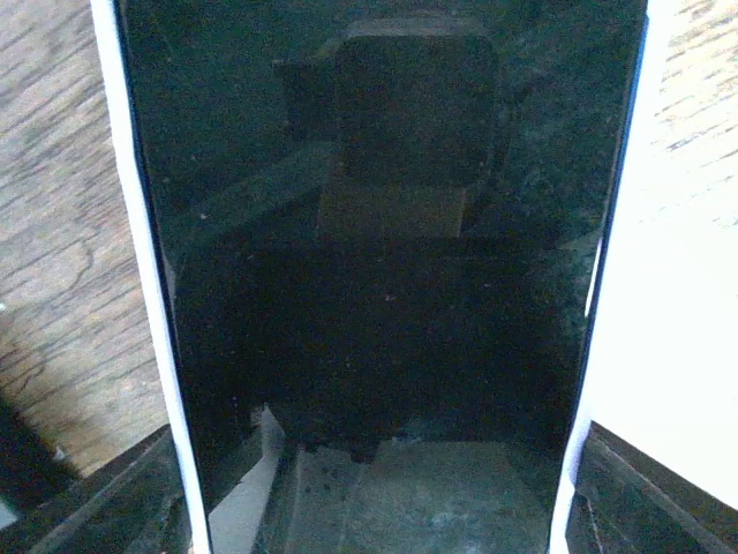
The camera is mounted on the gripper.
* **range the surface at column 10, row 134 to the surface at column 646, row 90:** 4.0 inches
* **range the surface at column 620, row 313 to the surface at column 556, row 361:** 0.8 inches
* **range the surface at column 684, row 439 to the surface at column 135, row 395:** 4.6 inches
